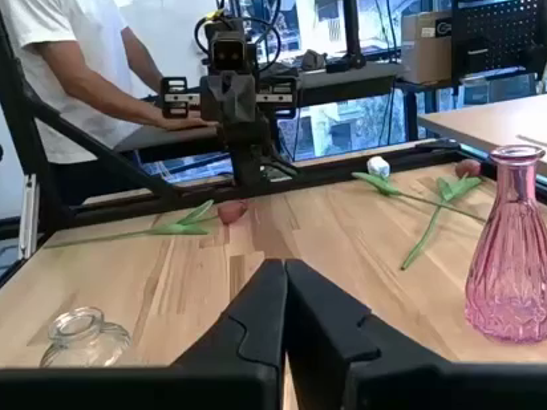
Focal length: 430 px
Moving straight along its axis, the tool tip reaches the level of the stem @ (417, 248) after 35.2 centimeters.
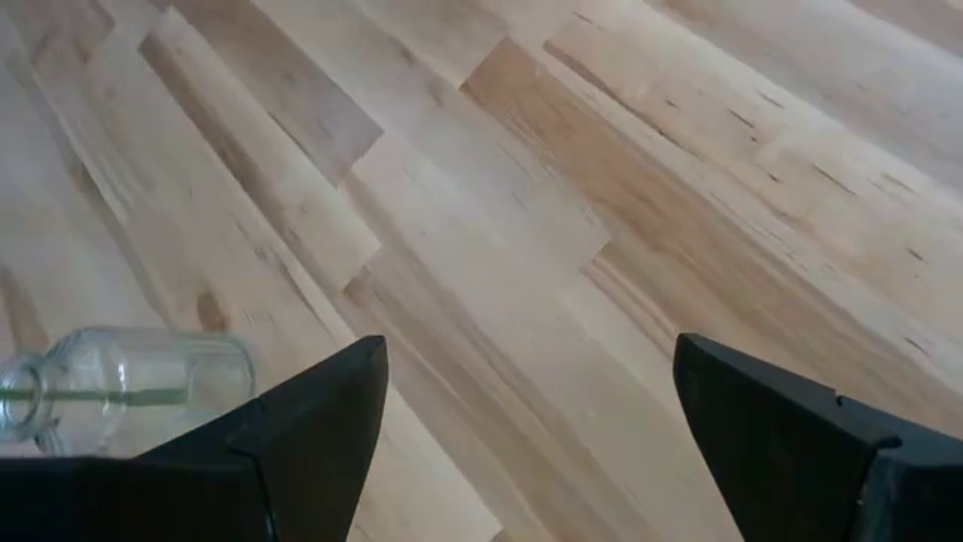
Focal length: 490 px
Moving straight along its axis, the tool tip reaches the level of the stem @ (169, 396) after 9.9 centimeters.
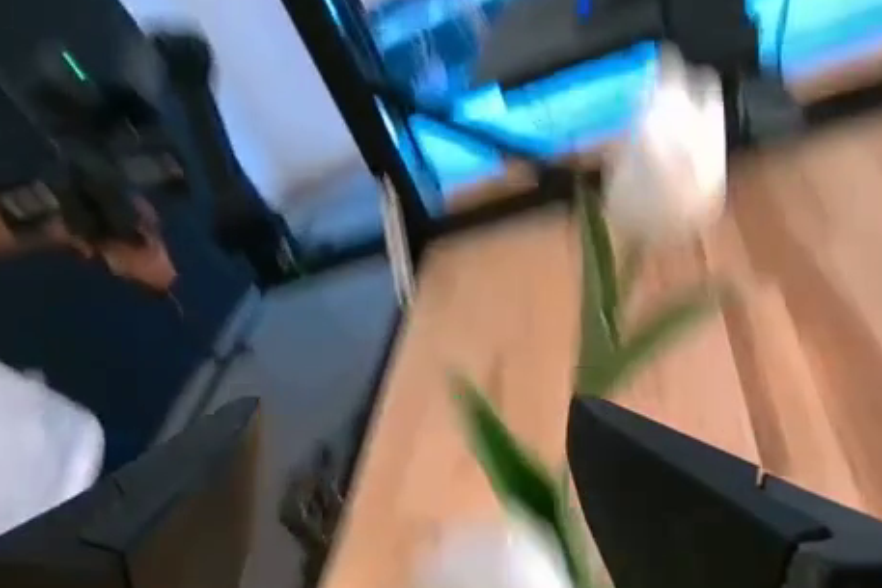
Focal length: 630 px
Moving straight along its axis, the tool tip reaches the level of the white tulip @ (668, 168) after 7.9 centimeters.
